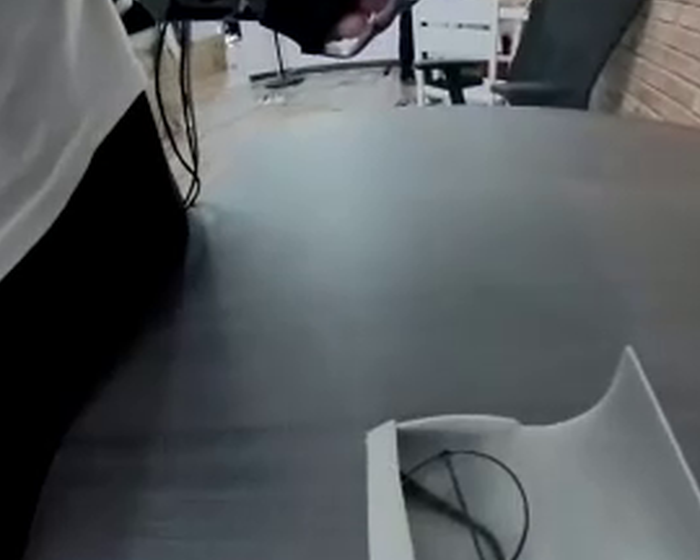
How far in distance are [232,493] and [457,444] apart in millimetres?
97

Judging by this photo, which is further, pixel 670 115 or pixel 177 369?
pixel 670 115

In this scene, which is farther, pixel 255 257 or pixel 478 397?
pixel 255 257

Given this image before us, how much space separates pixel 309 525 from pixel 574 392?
5.02 inches

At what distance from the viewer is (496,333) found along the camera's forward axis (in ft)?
0.616

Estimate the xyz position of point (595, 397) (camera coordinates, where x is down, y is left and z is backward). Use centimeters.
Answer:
(4.9, -10.8, -14.5)

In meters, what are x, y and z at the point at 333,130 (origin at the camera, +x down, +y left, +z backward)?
(-0.172, 0.024, -0.475)

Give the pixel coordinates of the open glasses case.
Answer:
[644,506]

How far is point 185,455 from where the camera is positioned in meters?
0.172

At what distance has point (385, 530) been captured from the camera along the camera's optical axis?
11.5 cm

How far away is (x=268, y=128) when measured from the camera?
0.532 meters

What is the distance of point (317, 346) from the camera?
20.7cm

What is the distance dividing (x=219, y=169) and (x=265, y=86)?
4.384 meters

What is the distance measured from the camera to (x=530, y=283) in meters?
0.213

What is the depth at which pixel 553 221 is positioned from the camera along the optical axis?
0.261 metres

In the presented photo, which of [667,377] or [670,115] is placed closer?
[667,377]

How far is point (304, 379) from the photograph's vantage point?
0.624 feet

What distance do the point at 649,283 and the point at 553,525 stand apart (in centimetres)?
16.9
